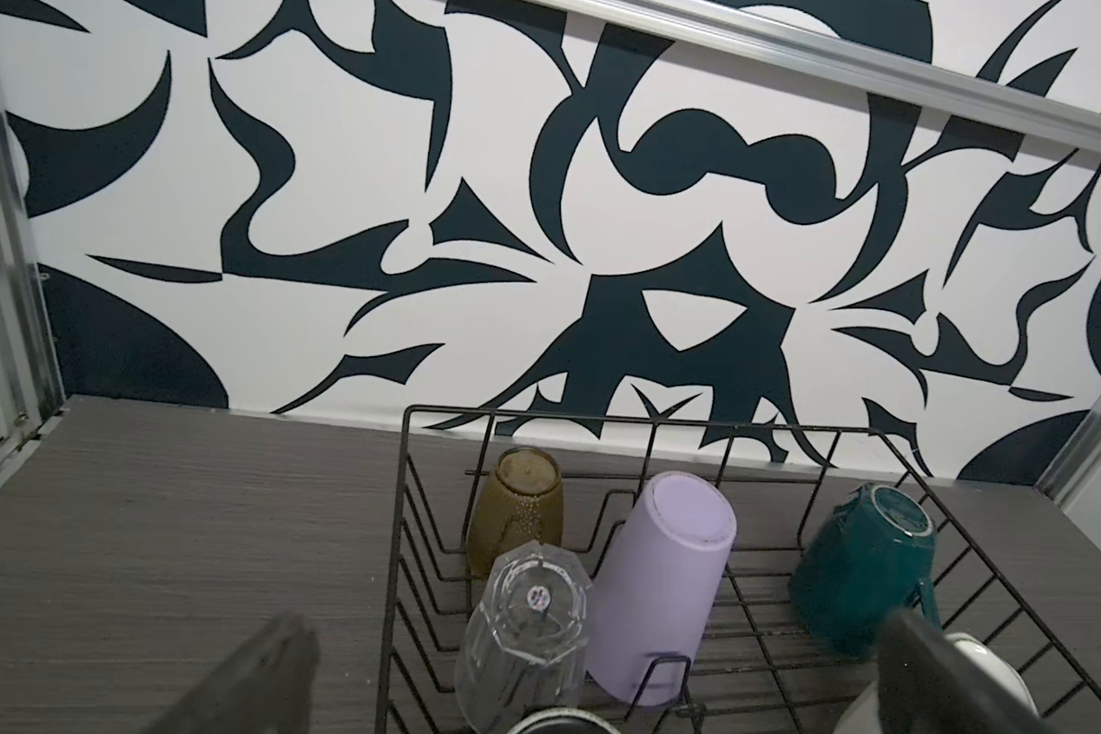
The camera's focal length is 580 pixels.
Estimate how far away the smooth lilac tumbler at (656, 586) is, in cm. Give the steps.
Physical span ≈ 15.0 cm
Edge pixels: (616, 698), (696, 476)
Span in pixels = √((696 − 616)² + (698 − 476)²) = 236 px
Distance from the camera = focal length × physical span / span in pixels = 580 × 15.0 / 236 = 36.9 cm
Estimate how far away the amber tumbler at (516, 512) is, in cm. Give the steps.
Physical span ≈ 6.6 cm
Edge pixels: (473, 512), (563, 512)
Span in pixels = 563 − 473 = 90 px
Distance from the camera = focal length × physical span / span in pixels = 580 × 6.6 / 90 = 42.5 cm
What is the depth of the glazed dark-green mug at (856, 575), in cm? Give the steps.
Physical span ≈ 12.1 cm
Edge pixels: (793, 604), (934, 540)
Span in pixels = √((934 − 793)² + (604 − 540)²) = 155 px
Distance from the camera = focal length × physical span / span in pixels = 580 × 12.1 / 155 = 45.3 cm
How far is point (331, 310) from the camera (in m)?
0.556
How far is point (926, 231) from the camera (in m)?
0.618
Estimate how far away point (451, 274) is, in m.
0.559
